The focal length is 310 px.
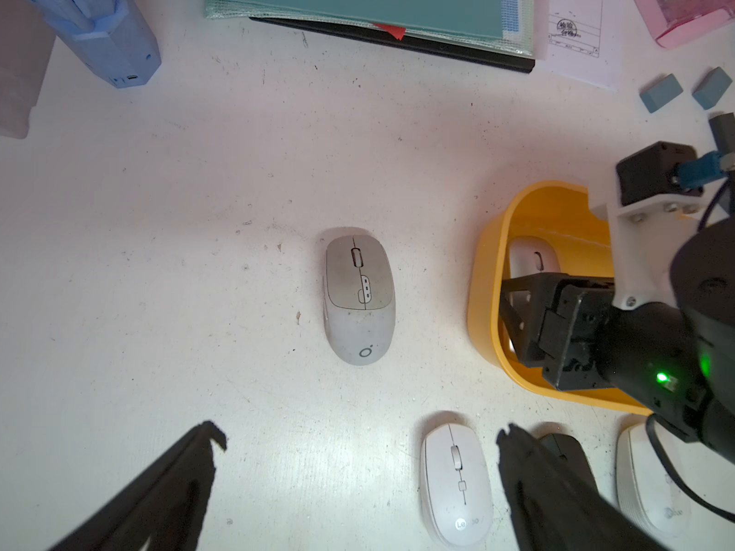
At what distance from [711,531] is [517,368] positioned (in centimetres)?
30.2

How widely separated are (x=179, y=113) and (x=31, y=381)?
244 mm

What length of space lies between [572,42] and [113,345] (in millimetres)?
549

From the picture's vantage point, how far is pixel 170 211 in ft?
0.88

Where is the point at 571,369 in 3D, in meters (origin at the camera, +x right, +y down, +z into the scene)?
(0.135, 0.059, 0.211)

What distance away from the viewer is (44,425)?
0.780ft

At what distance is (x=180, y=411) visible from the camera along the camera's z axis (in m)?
0.26

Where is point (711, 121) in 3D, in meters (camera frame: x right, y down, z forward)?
(0.401, -0.169, 0.374)

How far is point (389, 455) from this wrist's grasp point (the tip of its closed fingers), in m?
0.22

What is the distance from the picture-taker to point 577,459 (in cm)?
30.2

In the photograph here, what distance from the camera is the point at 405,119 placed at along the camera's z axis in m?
0.32

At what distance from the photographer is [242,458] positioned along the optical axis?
262mm

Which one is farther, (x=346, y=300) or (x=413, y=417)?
(x=413, y=417)

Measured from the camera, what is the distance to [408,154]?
0.31 m

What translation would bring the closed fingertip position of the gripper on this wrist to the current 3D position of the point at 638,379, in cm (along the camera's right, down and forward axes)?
(16.3, 0.8, 9.4)

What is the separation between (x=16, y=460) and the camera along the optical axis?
0.23 metres

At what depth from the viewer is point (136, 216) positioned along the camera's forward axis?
10.34 inches

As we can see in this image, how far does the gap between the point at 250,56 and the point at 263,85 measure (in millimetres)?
30

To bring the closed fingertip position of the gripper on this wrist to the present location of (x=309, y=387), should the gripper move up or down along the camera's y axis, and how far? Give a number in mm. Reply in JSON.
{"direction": "down", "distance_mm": 45}

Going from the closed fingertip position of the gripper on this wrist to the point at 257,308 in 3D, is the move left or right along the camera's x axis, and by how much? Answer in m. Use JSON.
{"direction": "left", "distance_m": 0.096}

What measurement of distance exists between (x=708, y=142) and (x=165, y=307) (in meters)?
0.61

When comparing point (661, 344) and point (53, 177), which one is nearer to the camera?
point (661, 344)

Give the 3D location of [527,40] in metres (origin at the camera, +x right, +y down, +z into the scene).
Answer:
(0.162, -0.225, 0.318)

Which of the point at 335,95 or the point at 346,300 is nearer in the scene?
the point at 346,300

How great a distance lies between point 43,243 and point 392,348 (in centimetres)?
31.4
